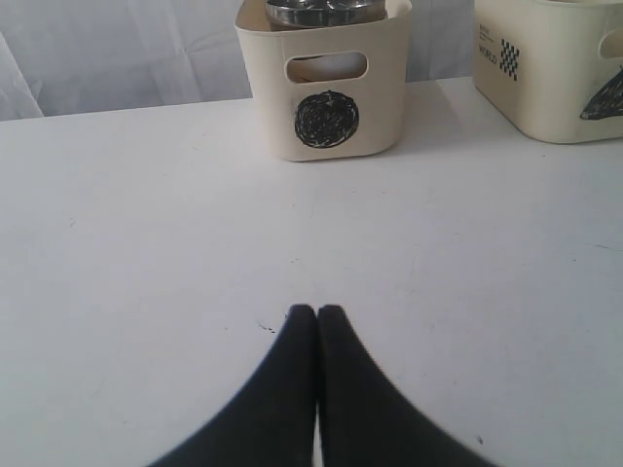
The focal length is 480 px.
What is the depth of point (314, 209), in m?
0.454
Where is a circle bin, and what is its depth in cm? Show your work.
Pixel: (323, 109)
Opposite edges: (249, 80), (404, 80)
Span in pixels = 404 − 249 = 155 px
True span ≈ 15.5 cm
Distance = focal length × true span ÷ span in pixels = 480 × 15.5 ÷ 155 = 48.0 cm
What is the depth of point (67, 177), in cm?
55.7
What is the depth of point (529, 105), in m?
0.504
